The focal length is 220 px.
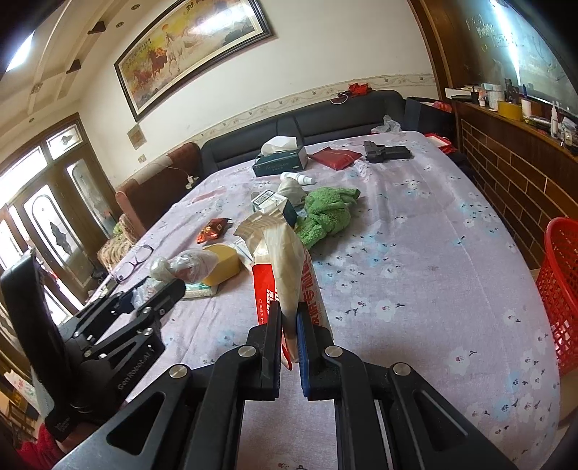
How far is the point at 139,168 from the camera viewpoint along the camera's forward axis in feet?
7.95

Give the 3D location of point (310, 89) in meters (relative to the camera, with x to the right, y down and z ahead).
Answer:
(0.204, -1.274, 1.426)

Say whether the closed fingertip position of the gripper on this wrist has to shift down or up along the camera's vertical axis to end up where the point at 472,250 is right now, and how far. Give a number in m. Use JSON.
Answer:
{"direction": "up", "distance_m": 0.035}

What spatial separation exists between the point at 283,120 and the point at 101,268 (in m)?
3.15

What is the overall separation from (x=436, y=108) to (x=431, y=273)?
4.084 feet

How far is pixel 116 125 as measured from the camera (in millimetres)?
2008

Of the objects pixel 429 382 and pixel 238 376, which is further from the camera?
pixel 429 382

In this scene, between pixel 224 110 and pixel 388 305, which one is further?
pixel 224 110

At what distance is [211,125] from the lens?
1841mm

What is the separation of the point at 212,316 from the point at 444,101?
1.59 meters

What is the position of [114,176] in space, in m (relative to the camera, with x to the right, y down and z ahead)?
(-2.753, -1.187, 2.651)

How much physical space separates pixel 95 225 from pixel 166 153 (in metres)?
1.75

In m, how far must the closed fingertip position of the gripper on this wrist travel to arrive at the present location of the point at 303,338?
0.04

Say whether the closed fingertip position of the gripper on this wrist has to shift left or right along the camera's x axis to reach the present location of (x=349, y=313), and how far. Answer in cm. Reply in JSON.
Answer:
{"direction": "right", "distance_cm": 6.4}

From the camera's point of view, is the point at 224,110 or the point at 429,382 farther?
the point at 224,110

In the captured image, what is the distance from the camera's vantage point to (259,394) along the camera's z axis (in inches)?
2.54

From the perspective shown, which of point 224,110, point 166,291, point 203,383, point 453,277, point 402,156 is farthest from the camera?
point 224,110

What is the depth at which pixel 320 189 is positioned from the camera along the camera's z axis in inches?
12.34

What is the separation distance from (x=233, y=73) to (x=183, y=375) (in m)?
2.15

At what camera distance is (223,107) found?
1693mm

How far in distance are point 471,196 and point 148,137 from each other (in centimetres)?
297.9

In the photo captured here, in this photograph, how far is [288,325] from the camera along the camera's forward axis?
109mm

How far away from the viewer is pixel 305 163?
58.6cm

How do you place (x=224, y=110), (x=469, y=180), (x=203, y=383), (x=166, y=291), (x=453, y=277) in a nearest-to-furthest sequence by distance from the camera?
(x=203, y=383) < (x=166, y=291) < (x=453, y=277) < (x=469, y=180) < (x=224, y=110)

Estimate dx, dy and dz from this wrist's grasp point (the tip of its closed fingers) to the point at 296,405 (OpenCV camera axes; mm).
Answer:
(8, 96, 26)

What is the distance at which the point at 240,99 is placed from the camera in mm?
1615

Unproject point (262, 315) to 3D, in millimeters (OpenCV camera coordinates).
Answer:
(-15, 43, 139)
